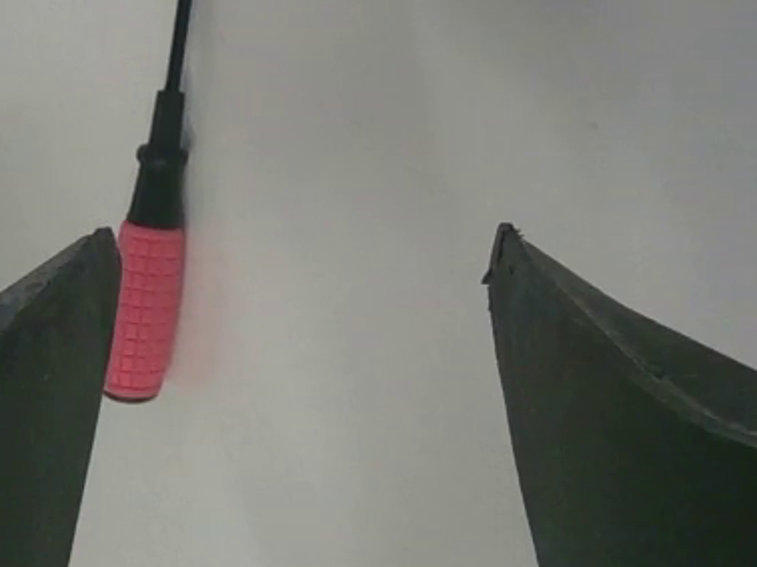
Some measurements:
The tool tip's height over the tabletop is 2.7 inches.
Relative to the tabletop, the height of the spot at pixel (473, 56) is 0.0 inches.
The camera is 7.3 inches above the tabletop.
